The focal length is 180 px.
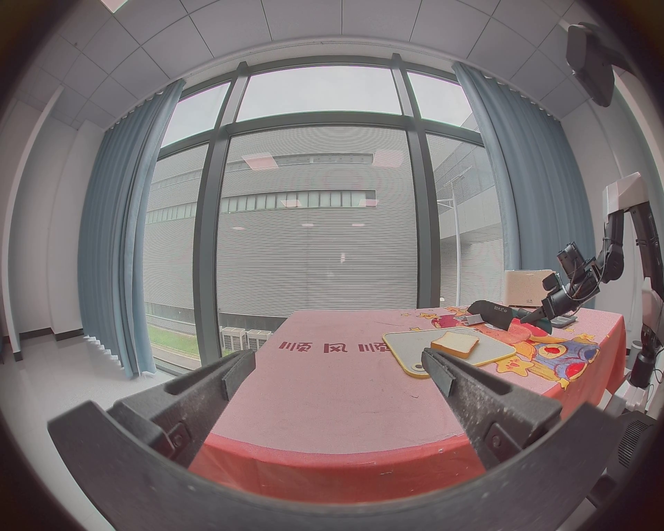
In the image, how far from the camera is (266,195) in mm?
1160

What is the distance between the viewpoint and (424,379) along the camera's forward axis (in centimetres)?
23.1

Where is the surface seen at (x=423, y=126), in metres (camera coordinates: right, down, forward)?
(0.633, -0.974, 0.995)

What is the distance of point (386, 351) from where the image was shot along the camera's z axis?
342 mm

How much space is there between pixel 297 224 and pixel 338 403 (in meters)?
1.085

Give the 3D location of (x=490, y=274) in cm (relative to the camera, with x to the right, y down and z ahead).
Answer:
(114.8, 7.3, 106.6)

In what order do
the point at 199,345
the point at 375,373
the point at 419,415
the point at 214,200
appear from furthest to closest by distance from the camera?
the point at 214,200
the point at 199,345
the point at 375,373
the point at 419,415

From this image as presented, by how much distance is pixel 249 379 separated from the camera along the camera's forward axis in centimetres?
23.2

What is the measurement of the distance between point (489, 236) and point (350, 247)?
104.9 centimetres

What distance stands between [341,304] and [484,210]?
1.258m

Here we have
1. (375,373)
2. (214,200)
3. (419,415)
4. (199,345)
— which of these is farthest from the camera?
(214,200)

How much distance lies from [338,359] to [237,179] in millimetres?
1388

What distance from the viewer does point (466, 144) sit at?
43.95 inches

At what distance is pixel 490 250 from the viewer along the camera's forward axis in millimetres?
1066

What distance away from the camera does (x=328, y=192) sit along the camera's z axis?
1152 mm

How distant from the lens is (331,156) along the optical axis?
1151 millimetres

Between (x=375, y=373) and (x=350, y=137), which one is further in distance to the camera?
(x=350, y=137)

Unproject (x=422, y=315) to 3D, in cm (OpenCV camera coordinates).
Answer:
(31.8, 18.3, 59.4)

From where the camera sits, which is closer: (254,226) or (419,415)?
(419,415)

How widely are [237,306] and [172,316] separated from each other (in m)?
0.632

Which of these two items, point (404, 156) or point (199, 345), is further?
point (404, 156)

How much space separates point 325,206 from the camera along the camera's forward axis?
1.152 m

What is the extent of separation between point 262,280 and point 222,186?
0.798 metres
